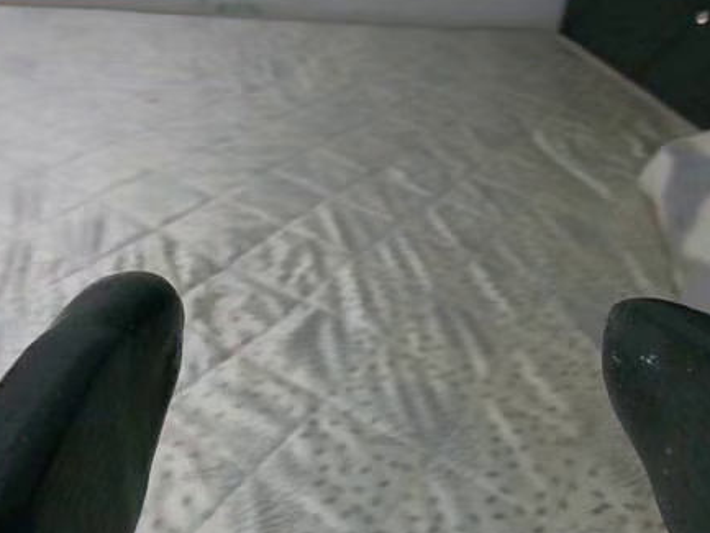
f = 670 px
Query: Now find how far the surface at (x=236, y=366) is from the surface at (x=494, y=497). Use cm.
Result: 23.5 centimeters.
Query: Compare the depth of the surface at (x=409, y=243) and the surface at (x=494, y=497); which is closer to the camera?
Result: The surface at (x=494, y=497).
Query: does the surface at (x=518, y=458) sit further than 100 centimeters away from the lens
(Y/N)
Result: N.
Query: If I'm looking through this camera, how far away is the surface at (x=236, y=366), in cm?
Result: 56.7 centimeters.
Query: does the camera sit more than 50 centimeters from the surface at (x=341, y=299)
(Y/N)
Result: Y.
